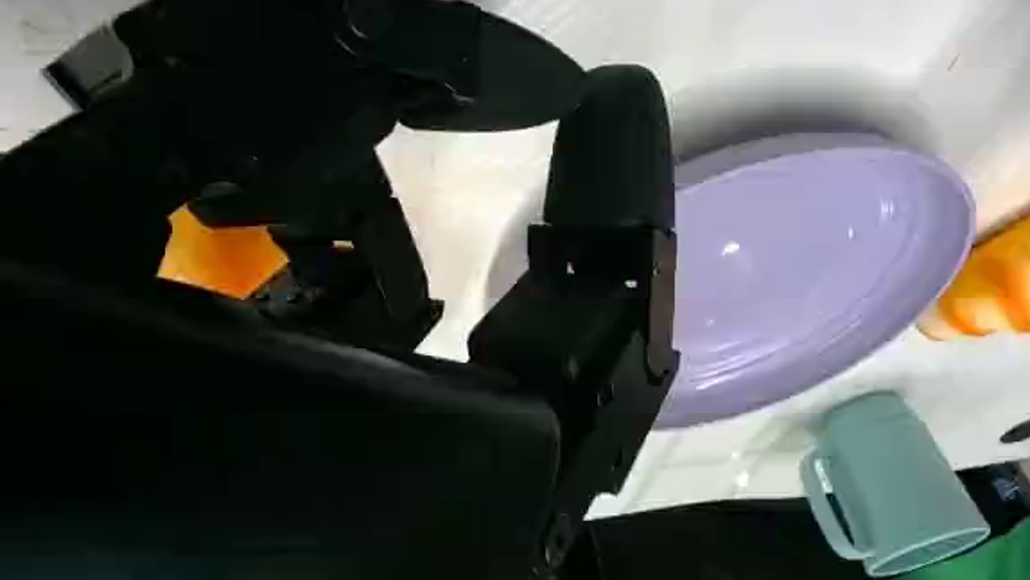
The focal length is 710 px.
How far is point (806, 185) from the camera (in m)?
0.264
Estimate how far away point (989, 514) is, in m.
0.999
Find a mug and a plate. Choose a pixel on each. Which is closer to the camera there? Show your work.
Mug: pixel (889, 483), depth ≈ 41.2 cm
Plate: pixel (808, 268), depth ≈ 31.0 cm
Compare the depths: 31.0 < 41.2
Closer to the camera: plate
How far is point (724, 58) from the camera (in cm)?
21.5
